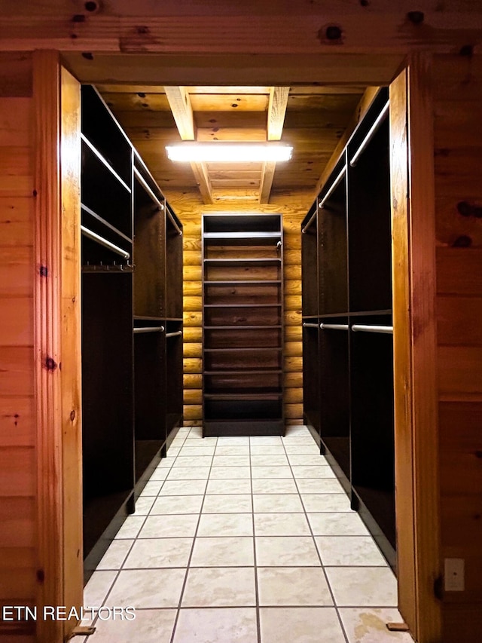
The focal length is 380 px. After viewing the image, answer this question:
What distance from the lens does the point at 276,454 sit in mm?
3068

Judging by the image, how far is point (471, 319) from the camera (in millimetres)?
1235

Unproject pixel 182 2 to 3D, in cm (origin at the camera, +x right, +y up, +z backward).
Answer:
(-19, 104, -123)

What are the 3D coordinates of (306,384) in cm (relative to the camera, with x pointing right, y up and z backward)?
(67, -64, -382)

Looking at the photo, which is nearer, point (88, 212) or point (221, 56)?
point (221, 56)

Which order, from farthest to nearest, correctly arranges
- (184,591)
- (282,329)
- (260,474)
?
(282,329), (260,474), (184,591)

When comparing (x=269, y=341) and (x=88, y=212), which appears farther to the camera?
(x=269, y=341)

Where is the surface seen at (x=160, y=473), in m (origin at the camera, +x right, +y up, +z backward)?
(-0.58, -1.10, -2.71)

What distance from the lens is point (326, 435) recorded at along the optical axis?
304cm

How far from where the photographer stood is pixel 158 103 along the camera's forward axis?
2.54 meters

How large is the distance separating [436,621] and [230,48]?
1.98 m

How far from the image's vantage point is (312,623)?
132 centimetres

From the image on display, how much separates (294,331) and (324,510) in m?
2.16

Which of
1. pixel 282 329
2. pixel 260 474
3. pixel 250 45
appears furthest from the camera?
pixel 282 329

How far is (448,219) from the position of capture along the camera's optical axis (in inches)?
48.9

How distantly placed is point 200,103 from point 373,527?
271 cm

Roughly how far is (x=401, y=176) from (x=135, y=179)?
1.69m

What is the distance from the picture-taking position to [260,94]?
7.86 feet

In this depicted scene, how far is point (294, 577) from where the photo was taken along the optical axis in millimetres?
1557

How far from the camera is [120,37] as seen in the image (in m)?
1.23

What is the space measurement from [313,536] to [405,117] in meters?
1.86

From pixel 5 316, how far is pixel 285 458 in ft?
7.62
